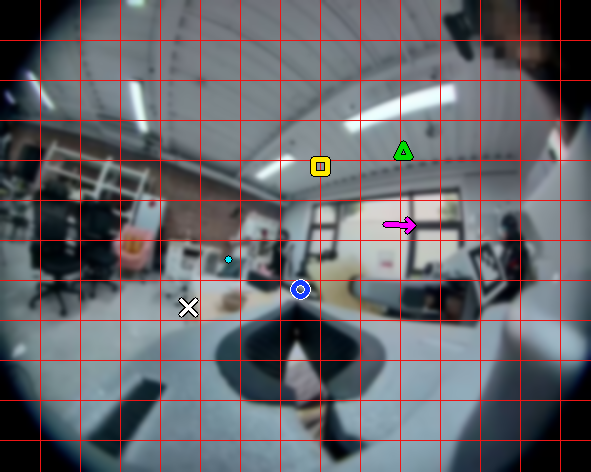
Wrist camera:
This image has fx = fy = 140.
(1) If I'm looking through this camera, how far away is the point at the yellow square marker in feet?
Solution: 9
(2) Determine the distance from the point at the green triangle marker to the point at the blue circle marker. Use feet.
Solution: 12
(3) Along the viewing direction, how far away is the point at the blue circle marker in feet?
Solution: 11
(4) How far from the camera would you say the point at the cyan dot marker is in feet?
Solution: 12
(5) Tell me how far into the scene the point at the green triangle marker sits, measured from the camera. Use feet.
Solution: 6
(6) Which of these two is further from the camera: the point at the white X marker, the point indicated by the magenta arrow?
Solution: point indicated by the magenta arrow
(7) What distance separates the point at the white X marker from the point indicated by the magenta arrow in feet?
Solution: 11
